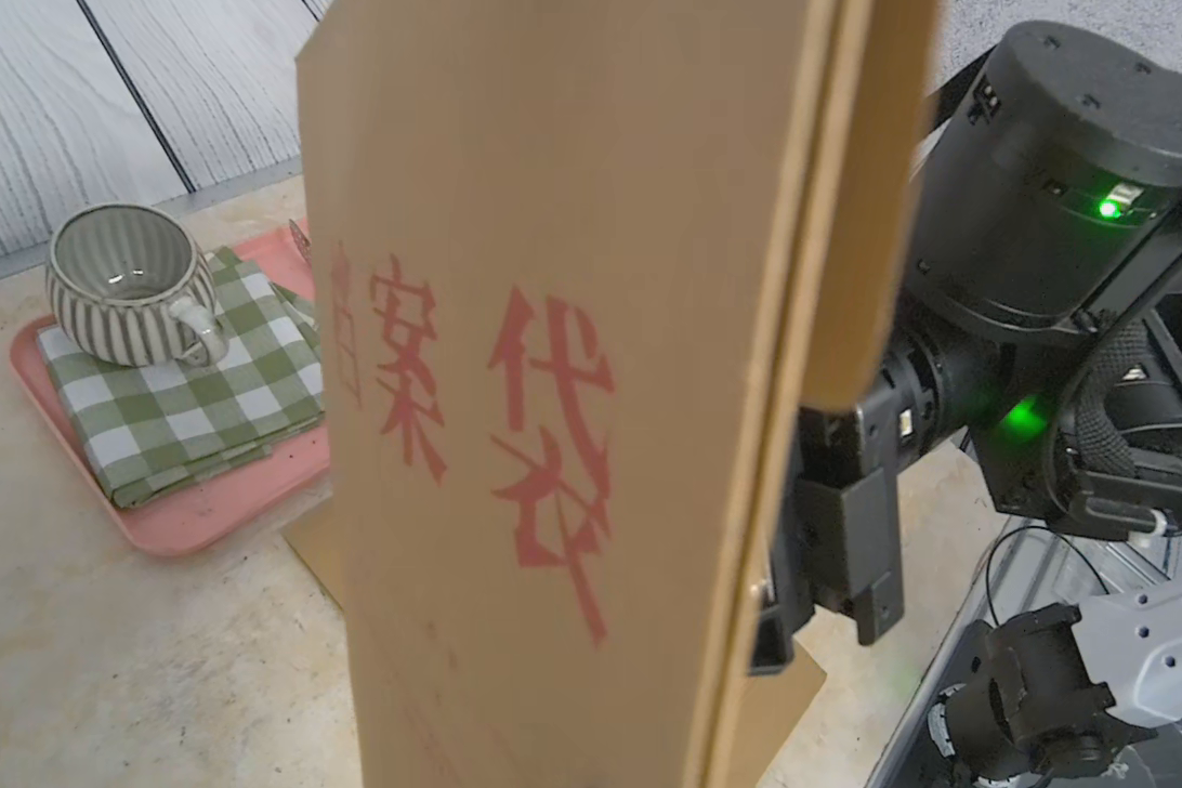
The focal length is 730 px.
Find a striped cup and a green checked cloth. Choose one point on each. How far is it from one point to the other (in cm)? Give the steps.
Striped cup: pixel (132, 298), depth ≈ 52.1 cm
Green checked cloth: pixel (168, 424), depth ≈ 50.2 cm
Offset across the image ≈ 9.3 cm
Depth offset = 52.1 − 50.2 = 1.9 cm
Total distance = √(offset across the image² + depth offset²) = √(9.3² + 1.9²) = 9.5 cm
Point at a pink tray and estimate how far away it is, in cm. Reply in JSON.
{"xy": [197, 514], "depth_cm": 48.6}
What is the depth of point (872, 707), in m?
0.550
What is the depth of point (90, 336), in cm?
48.8
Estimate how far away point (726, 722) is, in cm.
6.8
